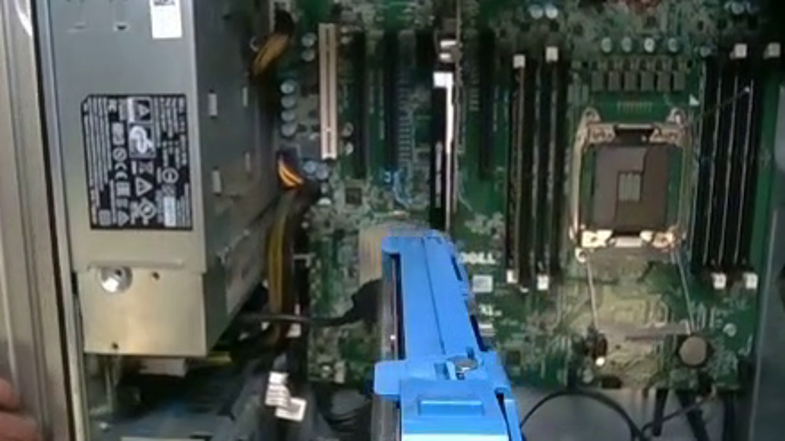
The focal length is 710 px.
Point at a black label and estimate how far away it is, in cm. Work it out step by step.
Position in the image: (137, 144)
Opposite edges: (134, 96), (139, 228)
Size in the image = √((139 − 134)² + (228 − 96)²) = 132 px
True size ≈ 6.3 cm
Depth = focal length × true size / size in the image = 710 × 6.3 / 132 = 33.9 cm
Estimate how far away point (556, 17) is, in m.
0.447
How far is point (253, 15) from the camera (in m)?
0.416
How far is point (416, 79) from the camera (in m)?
0.462
